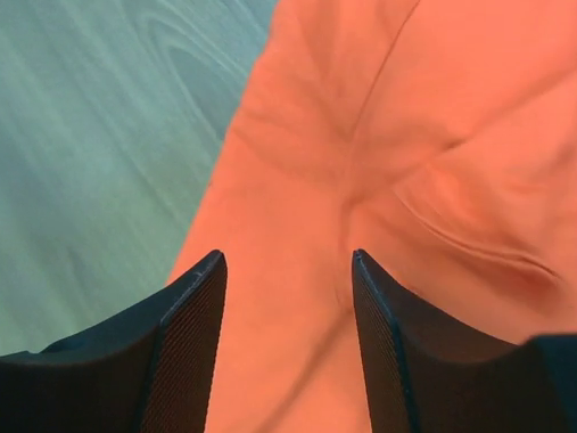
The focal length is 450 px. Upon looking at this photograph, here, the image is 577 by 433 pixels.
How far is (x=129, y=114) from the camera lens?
27.8 cm

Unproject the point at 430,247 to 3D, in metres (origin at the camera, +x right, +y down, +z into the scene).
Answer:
(0.067, 0.015, 0.207)

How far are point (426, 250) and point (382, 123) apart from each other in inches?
2.46

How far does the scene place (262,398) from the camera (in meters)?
0.256

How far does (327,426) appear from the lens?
0.242 m

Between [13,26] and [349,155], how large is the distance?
10.26 inches

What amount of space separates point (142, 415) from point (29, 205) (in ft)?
0.946

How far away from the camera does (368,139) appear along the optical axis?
21.1 cm

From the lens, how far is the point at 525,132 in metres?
0.186

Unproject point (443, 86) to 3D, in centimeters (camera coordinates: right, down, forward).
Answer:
(7.1, -5.9, 19.9)

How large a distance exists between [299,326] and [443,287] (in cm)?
7.9

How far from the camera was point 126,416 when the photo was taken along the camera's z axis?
2.75 inches

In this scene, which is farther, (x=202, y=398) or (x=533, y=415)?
(x=202, y=398)

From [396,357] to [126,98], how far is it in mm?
253

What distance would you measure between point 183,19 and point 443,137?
165 millimetres

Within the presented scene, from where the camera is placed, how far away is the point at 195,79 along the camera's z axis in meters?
0.259

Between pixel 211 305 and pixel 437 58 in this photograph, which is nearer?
pixel 211 305

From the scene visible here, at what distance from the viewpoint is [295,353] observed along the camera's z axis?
245 mm

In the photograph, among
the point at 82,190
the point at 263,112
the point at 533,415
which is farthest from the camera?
the point at 82,190

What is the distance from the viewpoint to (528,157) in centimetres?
18.6

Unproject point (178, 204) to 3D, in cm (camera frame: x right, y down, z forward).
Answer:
(-6.6, -0.7, 27.0)

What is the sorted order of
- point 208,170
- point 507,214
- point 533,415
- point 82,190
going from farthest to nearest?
1. point 82,190
2. point 208,170
3. point 507,214
4. point 533,415

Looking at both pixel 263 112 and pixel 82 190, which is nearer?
pixel 263 112
